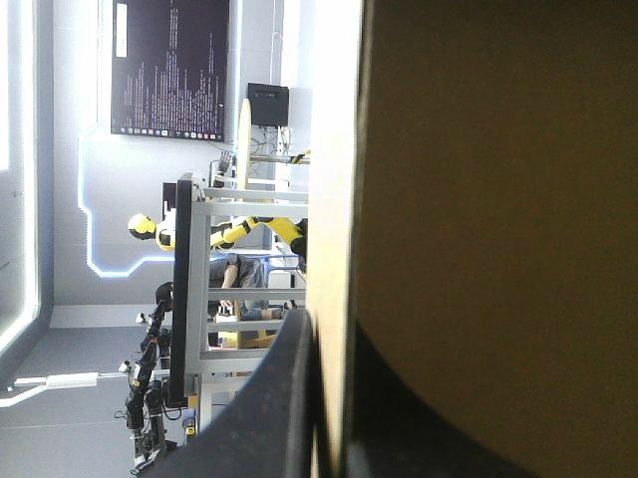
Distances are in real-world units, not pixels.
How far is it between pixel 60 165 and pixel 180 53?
73.05 inches

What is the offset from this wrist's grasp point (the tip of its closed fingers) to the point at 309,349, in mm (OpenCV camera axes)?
(-3, -5, -23)

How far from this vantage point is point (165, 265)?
5948 mm

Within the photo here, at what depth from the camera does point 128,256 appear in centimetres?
585.2

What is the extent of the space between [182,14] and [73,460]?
14.966 feet

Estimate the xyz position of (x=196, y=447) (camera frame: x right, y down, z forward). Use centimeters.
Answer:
(-1.6, 3.1, 6.5)

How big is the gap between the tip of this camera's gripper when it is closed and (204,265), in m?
1.72

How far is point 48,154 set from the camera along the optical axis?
5.49 meters

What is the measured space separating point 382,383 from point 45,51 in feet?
20.70

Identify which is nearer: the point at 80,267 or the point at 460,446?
the point at 460,446

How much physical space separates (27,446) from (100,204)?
280.2cm

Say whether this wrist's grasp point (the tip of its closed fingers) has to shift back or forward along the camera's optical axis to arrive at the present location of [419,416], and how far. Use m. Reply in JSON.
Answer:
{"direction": "back", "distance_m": 0.048}

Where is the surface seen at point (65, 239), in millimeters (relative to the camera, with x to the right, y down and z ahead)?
(-2846, 285, 5668)

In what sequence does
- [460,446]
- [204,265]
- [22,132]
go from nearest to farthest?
[460,446]
[204,265]
[22,132]

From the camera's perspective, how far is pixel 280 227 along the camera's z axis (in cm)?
358.0

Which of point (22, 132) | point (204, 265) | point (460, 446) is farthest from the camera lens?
point (22, 132)

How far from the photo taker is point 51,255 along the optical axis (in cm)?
559.1

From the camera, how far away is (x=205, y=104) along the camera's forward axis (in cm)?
583.3

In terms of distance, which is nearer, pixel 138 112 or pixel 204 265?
pixel 204 265

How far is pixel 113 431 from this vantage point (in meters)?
3.86

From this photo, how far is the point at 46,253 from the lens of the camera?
17.993 ft

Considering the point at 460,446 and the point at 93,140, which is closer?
the point at 460,446

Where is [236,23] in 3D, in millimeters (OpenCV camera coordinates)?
(-915, -2239, 5792)

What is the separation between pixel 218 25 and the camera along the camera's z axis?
5.76 meters

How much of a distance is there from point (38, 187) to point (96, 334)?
5.551 feet

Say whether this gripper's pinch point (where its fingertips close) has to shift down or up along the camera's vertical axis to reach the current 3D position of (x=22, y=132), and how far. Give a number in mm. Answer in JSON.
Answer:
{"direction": "up", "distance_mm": 871}

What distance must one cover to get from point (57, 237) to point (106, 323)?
1121mm
